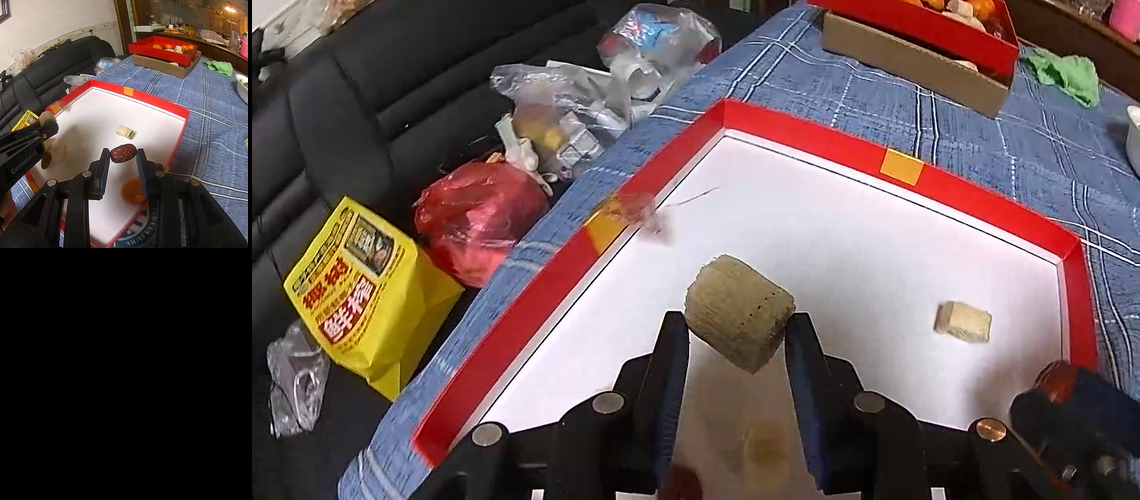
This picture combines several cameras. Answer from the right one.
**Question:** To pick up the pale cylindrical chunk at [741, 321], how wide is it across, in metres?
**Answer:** 0.030

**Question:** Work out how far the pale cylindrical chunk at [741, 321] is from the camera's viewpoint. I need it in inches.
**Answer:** 4.2

